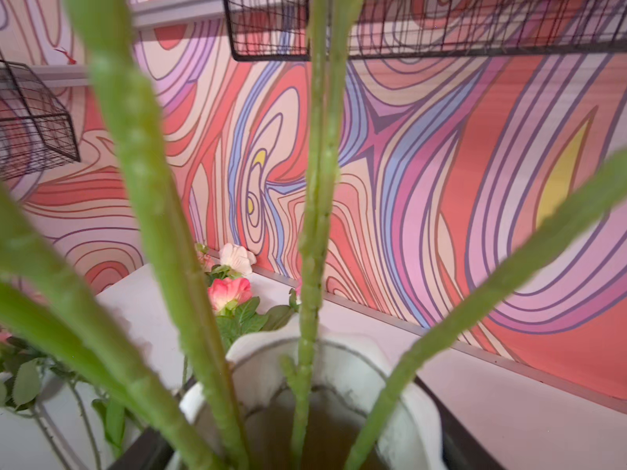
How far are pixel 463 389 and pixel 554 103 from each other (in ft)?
1.129

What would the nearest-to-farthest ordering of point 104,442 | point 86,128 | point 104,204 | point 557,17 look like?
point 557,17, point 104,442, point 86,128, point 104,204

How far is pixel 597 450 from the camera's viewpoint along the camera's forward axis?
32.1 cm

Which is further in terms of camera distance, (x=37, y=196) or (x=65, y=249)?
(x=65, y=249)

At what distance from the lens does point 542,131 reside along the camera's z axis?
1.026ft

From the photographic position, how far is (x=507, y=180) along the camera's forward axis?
0.346m

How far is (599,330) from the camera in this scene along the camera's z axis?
36.5 cm

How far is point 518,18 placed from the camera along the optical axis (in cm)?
28.1

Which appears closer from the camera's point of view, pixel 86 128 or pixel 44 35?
pixel 44 35

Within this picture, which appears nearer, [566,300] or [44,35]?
[566,300]

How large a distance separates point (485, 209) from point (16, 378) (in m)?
0.673

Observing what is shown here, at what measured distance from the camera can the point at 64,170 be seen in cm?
47.9

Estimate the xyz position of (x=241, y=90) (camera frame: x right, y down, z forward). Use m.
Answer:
(-0.130, -0.242, 0.462)

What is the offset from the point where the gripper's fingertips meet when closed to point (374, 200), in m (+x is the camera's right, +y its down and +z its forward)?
(0.104, -0.103, 0.342)

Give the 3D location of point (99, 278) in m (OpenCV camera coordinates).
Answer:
(-0.493, 0.094, 0.577)

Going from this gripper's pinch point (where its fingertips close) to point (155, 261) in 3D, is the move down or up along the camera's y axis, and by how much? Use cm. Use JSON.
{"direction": "up", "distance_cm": 4.6}

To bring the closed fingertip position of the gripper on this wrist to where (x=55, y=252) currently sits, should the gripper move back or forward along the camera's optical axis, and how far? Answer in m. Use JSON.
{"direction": "back", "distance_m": 0.053}

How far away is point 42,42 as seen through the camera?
41.7cm

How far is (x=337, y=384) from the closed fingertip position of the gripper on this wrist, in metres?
0.022

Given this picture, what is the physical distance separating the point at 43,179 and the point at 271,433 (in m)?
0.631

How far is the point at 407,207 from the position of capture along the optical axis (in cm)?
41.6

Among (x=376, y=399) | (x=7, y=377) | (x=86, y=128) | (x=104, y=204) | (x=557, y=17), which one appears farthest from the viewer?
(x=104, y=204)

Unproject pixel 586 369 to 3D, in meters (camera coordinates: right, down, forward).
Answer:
(0.377, 0.174, 0.389)

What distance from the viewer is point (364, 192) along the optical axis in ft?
1.435

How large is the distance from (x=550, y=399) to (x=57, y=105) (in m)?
0.879

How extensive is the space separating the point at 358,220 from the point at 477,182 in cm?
17.6

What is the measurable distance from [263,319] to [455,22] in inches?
17.25
